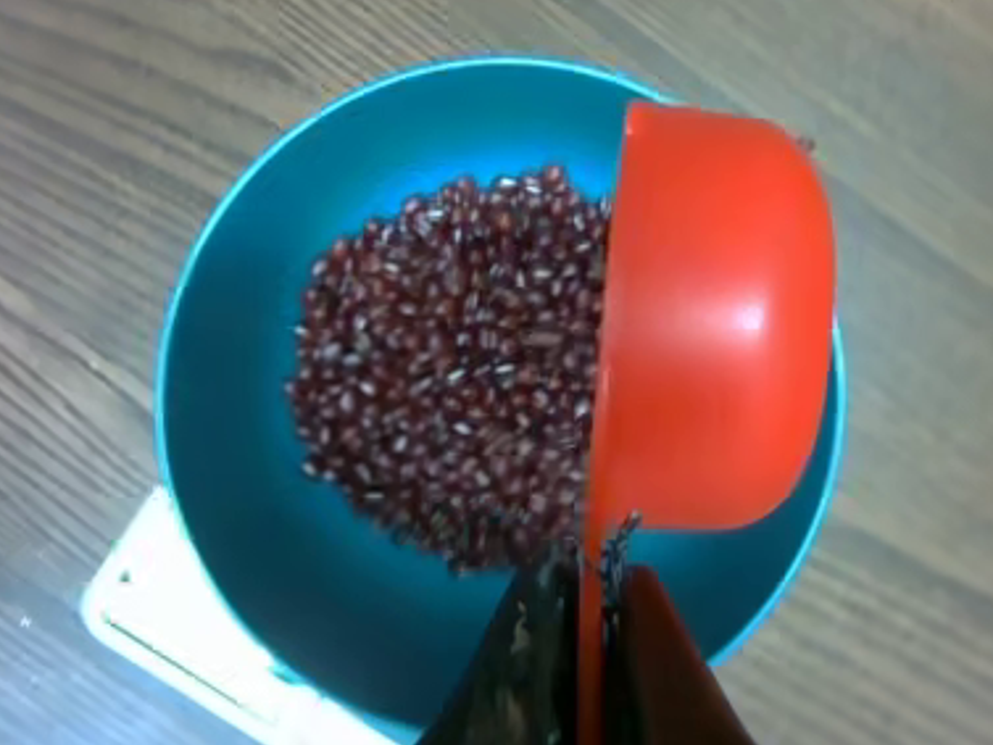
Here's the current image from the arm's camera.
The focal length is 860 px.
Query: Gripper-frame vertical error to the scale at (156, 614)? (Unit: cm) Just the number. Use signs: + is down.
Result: 13.6
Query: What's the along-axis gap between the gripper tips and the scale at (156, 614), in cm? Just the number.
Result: 13.2
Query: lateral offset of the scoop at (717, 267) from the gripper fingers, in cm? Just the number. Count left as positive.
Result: -1.3
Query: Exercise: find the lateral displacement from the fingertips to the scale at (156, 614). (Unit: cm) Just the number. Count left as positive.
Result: 14.6
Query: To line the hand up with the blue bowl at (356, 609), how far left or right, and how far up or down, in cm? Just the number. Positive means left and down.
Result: 6.9, 10.3
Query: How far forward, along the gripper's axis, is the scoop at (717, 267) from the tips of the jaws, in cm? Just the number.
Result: 2.2
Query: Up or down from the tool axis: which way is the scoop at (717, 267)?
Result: up
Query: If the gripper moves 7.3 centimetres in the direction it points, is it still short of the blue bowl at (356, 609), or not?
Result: Yes.
